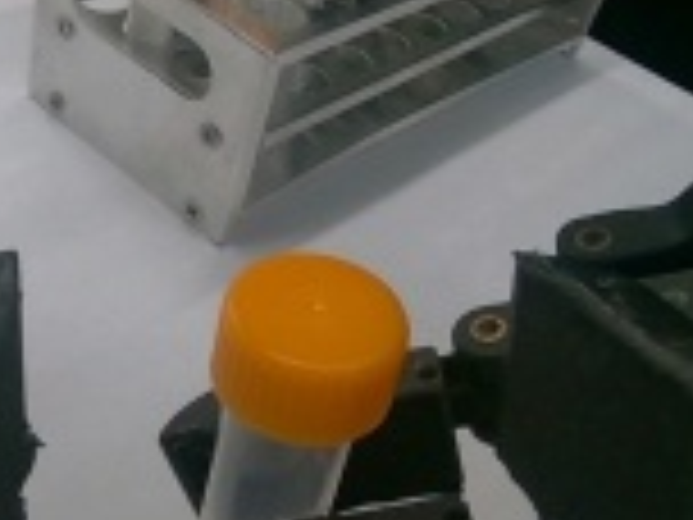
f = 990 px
* **distance camera to the metal tube rack at (157, 111):** 0.31 meters.
* **point (403, 202) camera depth:** 0.37 meters.
* **distant one of the orange cap at (303, 344), point (180, 376):** Point (180, 376).
* **distance from camera to point (29, 6):** 0.40 meters.
* **point (111, 275) distance to camera:** 0.30 meters.
